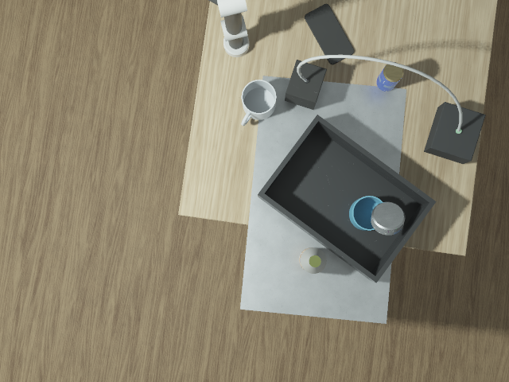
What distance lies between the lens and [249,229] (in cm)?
211.6

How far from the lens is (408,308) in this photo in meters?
2.86

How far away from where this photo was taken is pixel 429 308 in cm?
285.5

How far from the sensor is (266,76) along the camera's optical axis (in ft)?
7.03

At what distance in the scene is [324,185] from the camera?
211.7 cm

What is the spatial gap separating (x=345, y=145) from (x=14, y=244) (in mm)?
1446

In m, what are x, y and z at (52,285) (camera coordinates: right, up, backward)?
(-0.750, -0.351, -2.882)

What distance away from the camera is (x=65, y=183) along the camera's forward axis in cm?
290.5

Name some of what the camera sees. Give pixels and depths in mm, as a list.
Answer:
- can [389,77]: 2001 mm

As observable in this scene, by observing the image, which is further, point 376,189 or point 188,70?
point 188,70

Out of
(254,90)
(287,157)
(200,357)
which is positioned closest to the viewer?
(287,157)

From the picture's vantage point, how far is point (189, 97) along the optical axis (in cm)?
291.9

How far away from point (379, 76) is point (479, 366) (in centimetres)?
131.6

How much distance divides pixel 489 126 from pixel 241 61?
118.7cm

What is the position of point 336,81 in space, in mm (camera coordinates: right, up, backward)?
(225, 302, -2140)

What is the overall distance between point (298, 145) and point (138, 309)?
1163 mm

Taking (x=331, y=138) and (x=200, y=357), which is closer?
(x=331, y=138)

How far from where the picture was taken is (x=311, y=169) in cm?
212.1
